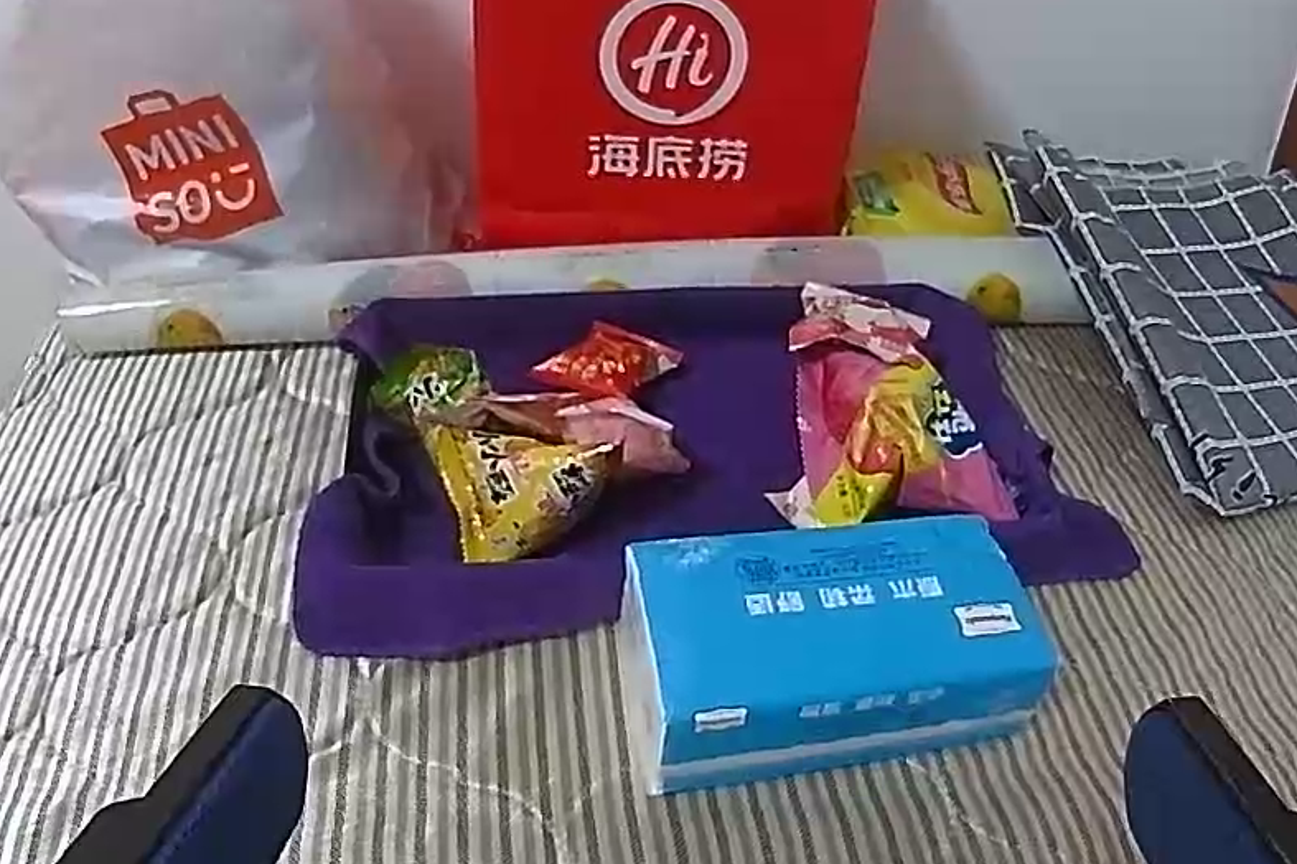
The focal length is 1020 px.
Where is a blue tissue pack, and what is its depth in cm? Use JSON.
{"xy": [793, 650], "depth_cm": 35.9}
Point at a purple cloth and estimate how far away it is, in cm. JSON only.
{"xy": [381, 584], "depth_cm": 39.5}
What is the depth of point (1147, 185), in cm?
69.8
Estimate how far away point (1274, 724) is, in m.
0.41
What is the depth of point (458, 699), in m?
0.40
